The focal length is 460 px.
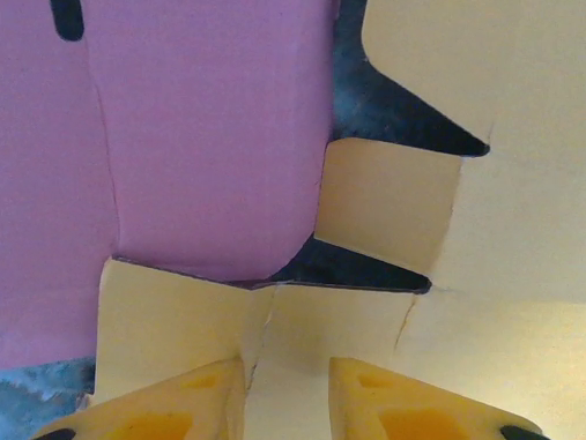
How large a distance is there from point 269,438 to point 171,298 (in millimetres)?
41

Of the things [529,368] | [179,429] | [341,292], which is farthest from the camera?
[529,368]

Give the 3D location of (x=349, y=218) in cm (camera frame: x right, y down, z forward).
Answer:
(1.1, 0.0, 8.8)

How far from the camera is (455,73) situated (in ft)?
0.26

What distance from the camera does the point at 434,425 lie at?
0.07m

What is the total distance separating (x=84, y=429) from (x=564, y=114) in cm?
9.8

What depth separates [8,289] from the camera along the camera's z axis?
8.9 centimetres

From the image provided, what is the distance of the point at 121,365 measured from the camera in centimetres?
9.1

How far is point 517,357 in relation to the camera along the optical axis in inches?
4.20

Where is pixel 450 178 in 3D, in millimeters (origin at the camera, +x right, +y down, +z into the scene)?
(29, -8, 85)

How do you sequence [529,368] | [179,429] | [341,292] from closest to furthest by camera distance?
[179,429] < [341,292] < [529,368]

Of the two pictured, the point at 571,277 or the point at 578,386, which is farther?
the point at 578,386

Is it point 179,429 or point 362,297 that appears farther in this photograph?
point 362,297

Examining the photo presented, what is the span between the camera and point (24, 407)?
0.349 ft

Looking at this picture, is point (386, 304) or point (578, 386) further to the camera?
point (578, 386)

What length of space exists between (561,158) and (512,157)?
0.036 feet

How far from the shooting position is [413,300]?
93mm

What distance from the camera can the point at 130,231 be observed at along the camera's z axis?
85 millimetres

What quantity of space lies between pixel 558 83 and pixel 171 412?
3.50 inches

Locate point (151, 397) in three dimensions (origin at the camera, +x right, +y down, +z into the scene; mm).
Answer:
(-23, 29, 73)

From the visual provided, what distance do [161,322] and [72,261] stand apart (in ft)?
0.07

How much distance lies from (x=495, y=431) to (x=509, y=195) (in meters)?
0.04

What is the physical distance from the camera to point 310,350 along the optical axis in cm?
9.3
